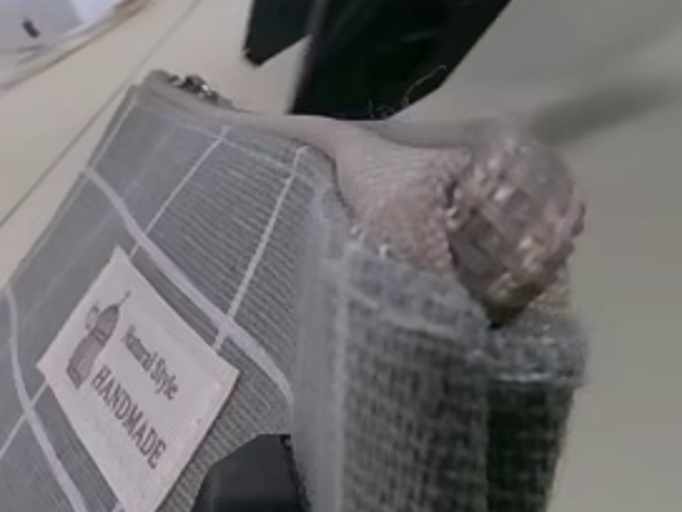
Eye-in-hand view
Is the small white label @ [139, 392] farther from the camera than pixel [11, 460], or is it the other way around?
When the small white label @ [139, 392] and pixel [11, 460] are compared by camera distance, the farther is pixel [11, 460].

Is it pixel [91, 352] or pixel [344, 430] that's farther from the camera?
Of pixel [91, 352] and pixel [344, 430], the more remote from the camera is pixel [91, 352].

How much distance separates the camera from pixel [379, 242]? (in inches)
The depth of pixel [379, 242] is 2.4 in.

Determine whether pixel [81, 101] is located at a distance greater than 6.7 in from the camera.
yes

Tell me the distance from the camera to pixel [139, 350]. (in inches)
From where the picture was taken, pixel [139, 350] is about 5.4 in away.

Pixel [81, 407] — depth? (in inches)
Pixel [81, 407] lies at roughly 5.6 in from the camera.

